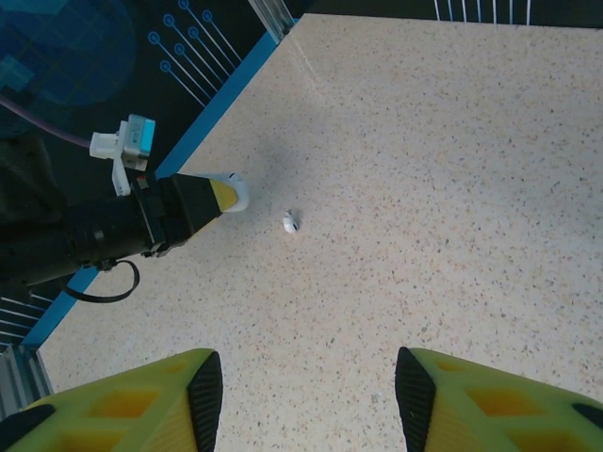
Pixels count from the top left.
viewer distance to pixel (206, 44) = 632 mm.
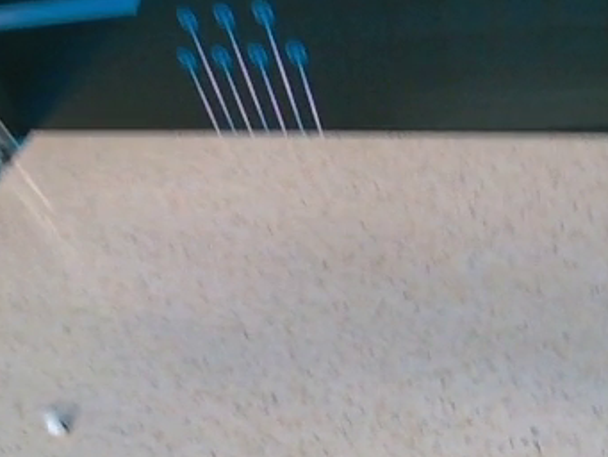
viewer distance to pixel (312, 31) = 585 mm.
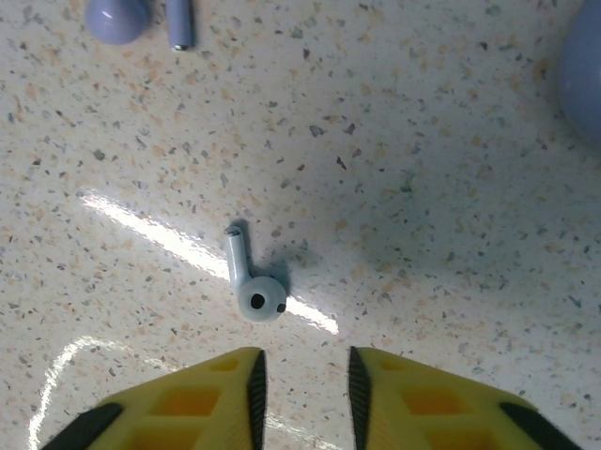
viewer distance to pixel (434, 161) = 107 mm.
